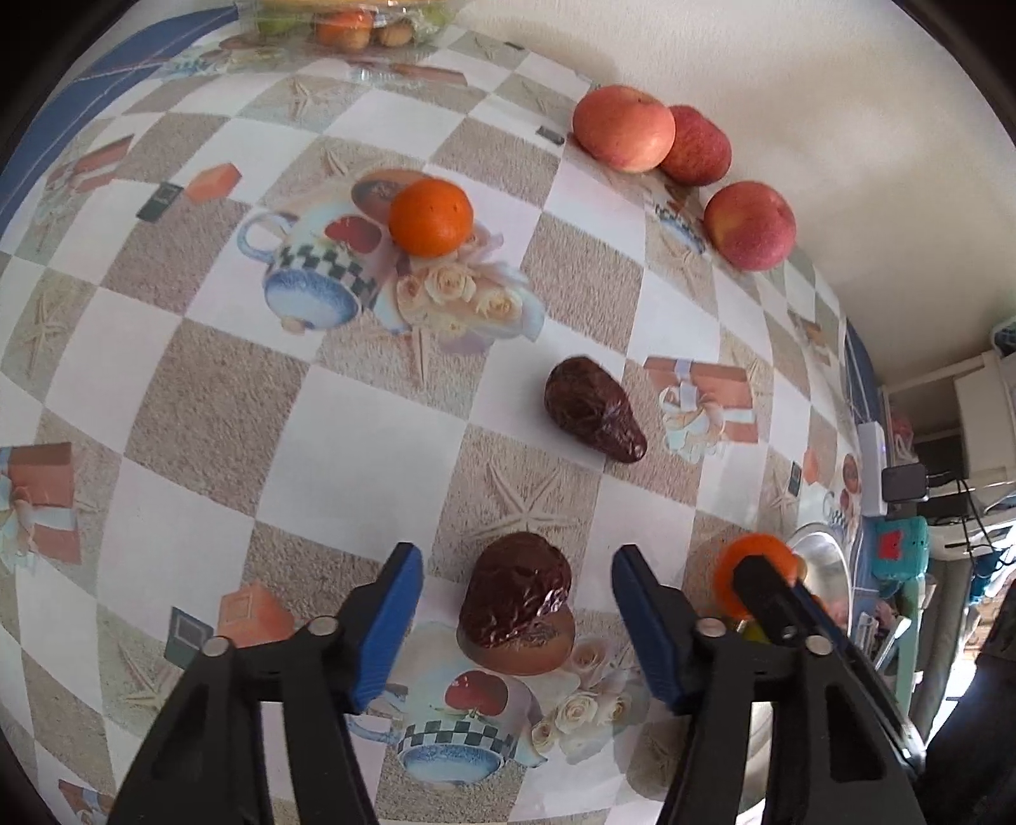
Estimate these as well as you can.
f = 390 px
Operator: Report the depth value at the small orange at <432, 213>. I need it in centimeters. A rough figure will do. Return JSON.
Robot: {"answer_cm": 13}
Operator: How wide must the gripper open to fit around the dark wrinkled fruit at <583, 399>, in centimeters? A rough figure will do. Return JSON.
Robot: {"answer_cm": 3}
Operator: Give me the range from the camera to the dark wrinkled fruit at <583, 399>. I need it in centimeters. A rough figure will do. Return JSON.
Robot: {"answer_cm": 14}
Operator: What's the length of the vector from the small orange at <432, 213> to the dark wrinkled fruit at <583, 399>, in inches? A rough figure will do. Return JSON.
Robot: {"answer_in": 4}
